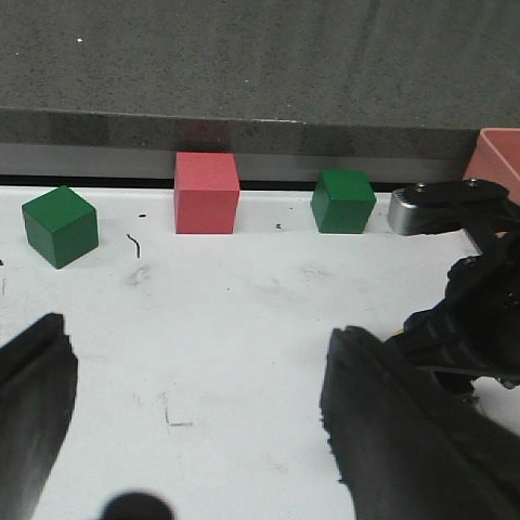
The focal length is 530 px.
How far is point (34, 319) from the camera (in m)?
0.45
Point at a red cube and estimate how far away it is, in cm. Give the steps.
Pixel: (206, 179)
Opposite edges: (206, 153), (206, 233)
Size in pixels = 233 − 153 = 80 px
Actual size ≈ 8.2 cm
Depth = focal length × actual size ÷ size in pixels = 530 × 8.2 ÷ 80 = 54.3 cm
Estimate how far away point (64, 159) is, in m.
0.56
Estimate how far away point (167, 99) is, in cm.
55.0
